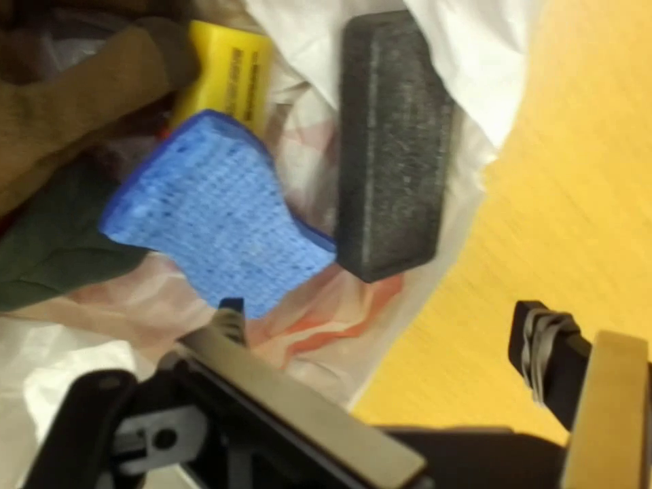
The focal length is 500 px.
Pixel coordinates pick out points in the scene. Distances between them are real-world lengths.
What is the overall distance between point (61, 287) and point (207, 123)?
10.2 cm

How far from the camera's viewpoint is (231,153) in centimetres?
19.4

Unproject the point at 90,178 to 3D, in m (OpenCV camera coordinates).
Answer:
(-0.105, -0.030, 0.215)

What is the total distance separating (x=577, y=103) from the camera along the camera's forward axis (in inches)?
10.83

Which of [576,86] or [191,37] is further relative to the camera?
[576,86]

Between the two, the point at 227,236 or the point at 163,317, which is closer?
the point at 227,236

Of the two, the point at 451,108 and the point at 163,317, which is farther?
the point at 163,317

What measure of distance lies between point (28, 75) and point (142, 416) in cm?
14.5

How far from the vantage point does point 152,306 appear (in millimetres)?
292

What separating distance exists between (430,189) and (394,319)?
8.1cm

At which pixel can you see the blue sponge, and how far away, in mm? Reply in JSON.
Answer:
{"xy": [229, 203], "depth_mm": 213}

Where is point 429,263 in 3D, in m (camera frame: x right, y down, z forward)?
(0.059, 0.011, 0.291)

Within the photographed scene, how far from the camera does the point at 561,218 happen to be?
0.311 m

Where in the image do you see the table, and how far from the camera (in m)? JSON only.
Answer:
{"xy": [595, 169], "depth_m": 0.296}

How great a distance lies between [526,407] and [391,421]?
10.4 centimetres

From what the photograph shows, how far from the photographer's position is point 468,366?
371 millimetres

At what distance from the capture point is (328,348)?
27.5 centimetres

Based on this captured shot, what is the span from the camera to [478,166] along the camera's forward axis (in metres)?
0.250

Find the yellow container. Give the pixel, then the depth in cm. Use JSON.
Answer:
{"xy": [239, 72], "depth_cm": 21.5}

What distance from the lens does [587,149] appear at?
0.949 feet
